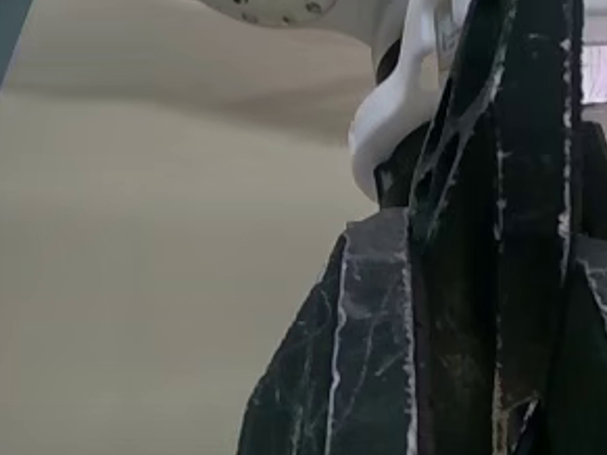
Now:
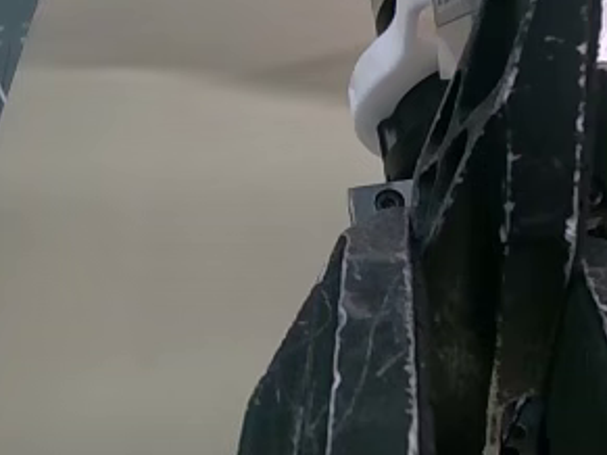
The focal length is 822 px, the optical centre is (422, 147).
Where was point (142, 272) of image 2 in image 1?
[141, 305]
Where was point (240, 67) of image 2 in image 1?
[237, 110]
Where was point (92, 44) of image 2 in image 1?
[89, 80]
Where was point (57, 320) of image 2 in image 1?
[54, 350]
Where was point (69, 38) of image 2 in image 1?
[66, 73]
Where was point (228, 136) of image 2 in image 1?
[225, 176]
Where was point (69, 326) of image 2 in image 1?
[67, 357]
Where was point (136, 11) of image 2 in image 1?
[133, 50]
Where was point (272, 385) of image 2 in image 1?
on the gripper
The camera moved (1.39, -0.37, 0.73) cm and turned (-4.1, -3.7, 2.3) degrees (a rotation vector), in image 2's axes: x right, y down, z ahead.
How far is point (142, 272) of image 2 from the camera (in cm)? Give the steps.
Same point in image 1: (141, 305)
Lens distortion: small
With the camera's turn undone = (141, 305) rotated by (4.1, 3.7, -2.3) degrees = (207, 252)
Disparity in x = 207 - 142 = 65 px
Pixels from centre = 207 - 422 = -215 px
Depth = (focal length * move right - pixels from centre * move ahead) / disparity = (822 * 1.39 - (-215) * 0.73) / 65 = (1142.58 - (-156.95)) / 65 = 1299.53 / 65 = 20.0 cm
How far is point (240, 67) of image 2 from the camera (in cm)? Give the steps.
Same point in image 1: (237, 110)
Lens distortion: small
With the camera's turn undone = (237, 110) rotated by (4.1, 3.7, -2.3) degrees = (289, 58)
Disparity in x = 289 - 240 = 49 px
Pixels from centre = 289 - 422 = -133 px
Depth = (focal length * move right - pixels from centre * move ahead) / disparity = (822 * 1.39 - (-133) * 0.73) / 49 = (1142.58 - (-97.09)) / 49 = 1239.67 / 49 = 25.3 cm
